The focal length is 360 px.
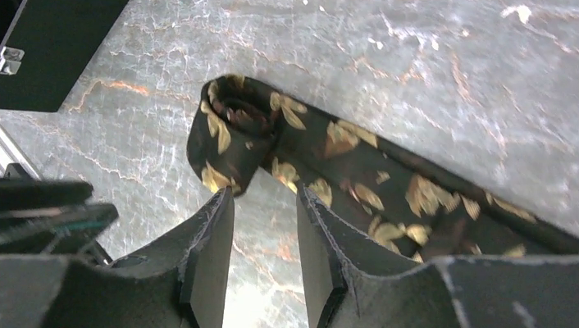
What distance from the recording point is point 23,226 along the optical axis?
0.149 m

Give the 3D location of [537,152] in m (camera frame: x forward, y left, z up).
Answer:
(0.186, -0.126, 0.006)

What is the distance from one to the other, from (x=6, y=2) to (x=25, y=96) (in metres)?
0.096

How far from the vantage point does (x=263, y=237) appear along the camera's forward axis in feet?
0.861

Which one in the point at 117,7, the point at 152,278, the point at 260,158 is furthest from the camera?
the point at 117,7

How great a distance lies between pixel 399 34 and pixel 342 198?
10.4 cm

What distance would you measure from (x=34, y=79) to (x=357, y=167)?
317mm

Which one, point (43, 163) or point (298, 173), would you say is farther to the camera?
point (43, 163)

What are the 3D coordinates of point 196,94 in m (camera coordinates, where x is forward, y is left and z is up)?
(0.284, 0.076, 0.057)

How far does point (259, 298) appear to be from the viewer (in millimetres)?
267

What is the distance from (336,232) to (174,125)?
0.235 m

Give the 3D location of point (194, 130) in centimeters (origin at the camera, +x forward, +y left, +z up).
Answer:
(23.0, 6.3, 2.2)

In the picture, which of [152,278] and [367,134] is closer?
[152,278]

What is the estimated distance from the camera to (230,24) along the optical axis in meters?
0.265

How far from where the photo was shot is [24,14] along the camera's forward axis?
26.5 centimetres

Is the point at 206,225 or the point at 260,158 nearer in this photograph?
the point at 206,225

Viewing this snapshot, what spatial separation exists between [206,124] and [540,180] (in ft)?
0.600

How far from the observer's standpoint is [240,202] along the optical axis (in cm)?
27.0

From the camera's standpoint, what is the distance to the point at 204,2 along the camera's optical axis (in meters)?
0.275

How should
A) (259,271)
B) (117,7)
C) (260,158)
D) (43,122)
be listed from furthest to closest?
(43,122), (117,7), (259,271), (260,158)

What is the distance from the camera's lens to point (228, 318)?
282 mm

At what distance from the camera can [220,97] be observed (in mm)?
219

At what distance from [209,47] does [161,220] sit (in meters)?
0.156
